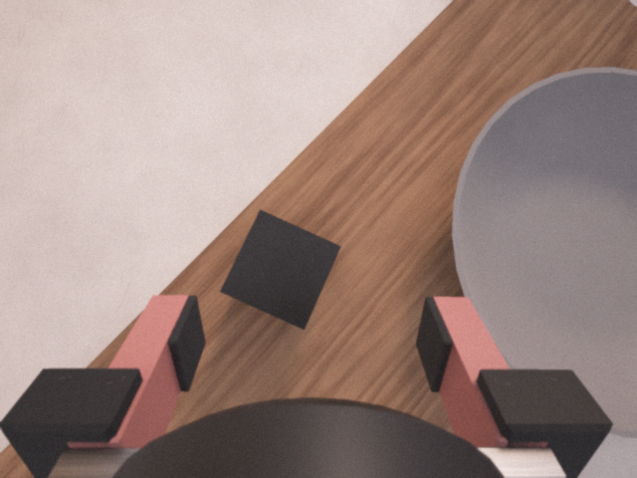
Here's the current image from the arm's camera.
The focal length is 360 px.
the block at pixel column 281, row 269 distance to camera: 15.7 cm
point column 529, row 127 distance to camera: 20.1 cm
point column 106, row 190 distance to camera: 19.9 cm
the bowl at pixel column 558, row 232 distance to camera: 20.8 cm
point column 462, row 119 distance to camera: 21.8 cm
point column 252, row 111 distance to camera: 21.2 cm
